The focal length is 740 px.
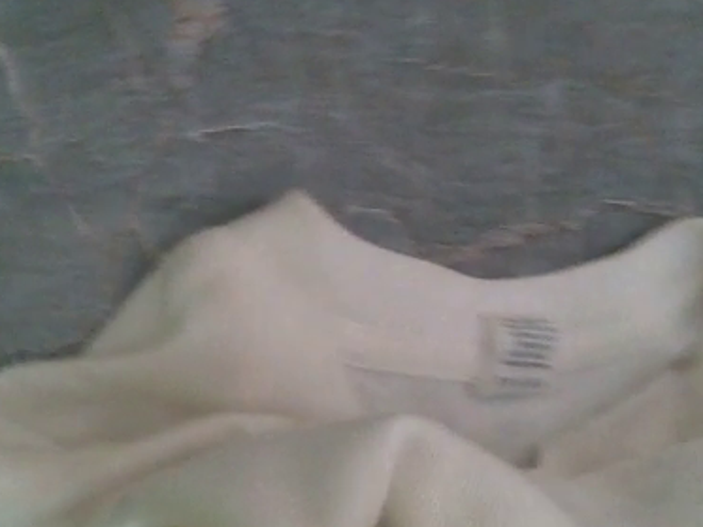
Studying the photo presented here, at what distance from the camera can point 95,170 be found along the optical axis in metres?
0.147

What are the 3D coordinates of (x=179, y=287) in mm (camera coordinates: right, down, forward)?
(-35, 5, 149)

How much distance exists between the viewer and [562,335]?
0.659 ft

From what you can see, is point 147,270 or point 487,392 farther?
point 487,392

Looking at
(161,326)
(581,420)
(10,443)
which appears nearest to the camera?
(10,443)

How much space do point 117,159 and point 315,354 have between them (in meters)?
0.058

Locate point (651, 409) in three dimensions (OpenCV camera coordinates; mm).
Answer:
(87, 43, 215)

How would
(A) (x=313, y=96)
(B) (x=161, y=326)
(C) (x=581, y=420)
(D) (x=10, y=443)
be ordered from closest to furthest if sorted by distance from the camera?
1. (D) (x=10, y=443)
2. (B) (x=161, y=326)
3. (A) (x=313, y=96)
4. (C) (x=581, y=420)

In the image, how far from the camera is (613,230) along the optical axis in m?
0.225

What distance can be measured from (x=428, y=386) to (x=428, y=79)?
77 millimetres

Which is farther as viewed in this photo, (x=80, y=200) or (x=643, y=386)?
(x=643, y=386)

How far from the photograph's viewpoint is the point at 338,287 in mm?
169

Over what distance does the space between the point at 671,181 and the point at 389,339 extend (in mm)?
120

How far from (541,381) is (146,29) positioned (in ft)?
0.422

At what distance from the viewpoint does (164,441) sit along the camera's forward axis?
0.136 metres

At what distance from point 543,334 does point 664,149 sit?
0.082 meters

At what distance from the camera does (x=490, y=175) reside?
20.0cm

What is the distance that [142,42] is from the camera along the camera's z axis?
6.03 inches

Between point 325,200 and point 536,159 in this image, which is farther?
point 536,159

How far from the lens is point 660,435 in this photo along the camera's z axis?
0.694 feet

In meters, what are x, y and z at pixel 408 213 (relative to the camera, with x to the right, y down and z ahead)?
(0.014, -0.012, 0.186)

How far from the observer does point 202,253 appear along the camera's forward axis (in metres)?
0.151

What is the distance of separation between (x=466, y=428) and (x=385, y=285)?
0.043 m
